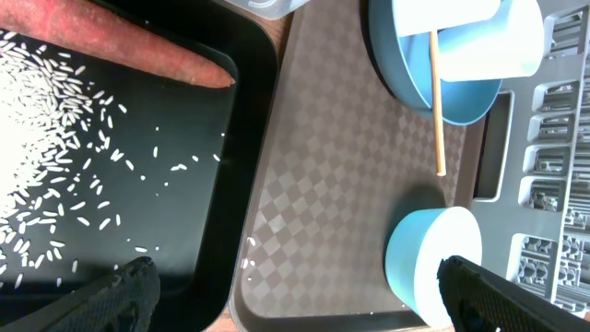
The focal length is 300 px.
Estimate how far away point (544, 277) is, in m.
0.327
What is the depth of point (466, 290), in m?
0.083
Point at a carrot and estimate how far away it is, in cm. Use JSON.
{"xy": [75, 24], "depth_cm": 14.1}
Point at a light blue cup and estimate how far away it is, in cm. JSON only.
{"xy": [435, 234], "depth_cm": 27.5}
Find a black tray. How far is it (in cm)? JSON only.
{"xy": [185, 220], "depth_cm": 19.4}
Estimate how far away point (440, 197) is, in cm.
36.0
